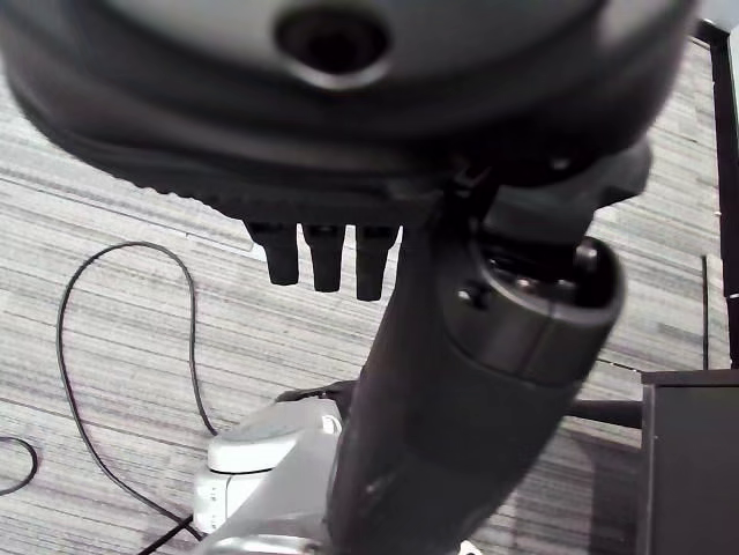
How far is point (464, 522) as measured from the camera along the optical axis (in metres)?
0.084

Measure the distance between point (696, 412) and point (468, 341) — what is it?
0.446m

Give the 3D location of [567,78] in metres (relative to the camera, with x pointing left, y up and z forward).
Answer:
(-0.023, 0.025, 0.041)

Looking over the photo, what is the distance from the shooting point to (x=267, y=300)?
607 mm

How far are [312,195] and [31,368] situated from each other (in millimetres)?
690

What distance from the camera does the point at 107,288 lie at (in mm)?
564

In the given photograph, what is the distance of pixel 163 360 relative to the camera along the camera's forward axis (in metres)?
0.558

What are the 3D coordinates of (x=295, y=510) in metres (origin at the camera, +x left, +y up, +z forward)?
(0.029, -0.088, 0.139)

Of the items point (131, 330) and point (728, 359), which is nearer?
point (131, 330)

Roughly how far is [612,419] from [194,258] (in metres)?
0.702

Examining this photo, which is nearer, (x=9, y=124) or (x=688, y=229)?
(x=9, y=124)

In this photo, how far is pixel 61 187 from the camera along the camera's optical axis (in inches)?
22.89

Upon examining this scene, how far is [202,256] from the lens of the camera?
60.3 centimetres

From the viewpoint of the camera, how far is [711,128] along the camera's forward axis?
3.073ft

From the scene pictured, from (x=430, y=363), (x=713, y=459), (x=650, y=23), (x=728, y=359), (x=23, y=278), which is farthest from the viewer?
(x=728, y=359)

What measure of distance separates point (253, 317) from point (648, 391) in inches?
22.15

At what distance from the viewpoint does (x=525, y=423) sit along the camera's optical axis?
6.3 cm

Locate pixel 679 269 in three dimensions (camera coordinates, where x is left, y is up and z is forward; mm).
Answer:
(-730, 45, 818)

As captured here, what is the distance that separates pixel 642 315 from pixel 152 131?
96.4cm

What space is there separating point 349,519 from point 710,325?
3.455 feet

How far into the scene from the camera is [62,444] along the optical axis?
51.1cm

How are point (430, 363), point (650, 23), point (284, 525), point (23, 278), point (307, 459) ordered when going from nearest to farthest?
point (650, 23)
point (430, 363)
point (284, 525)
point (307, 459)
point (23, 278)

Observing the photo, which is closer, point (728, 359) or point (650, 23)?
point (650, 23)
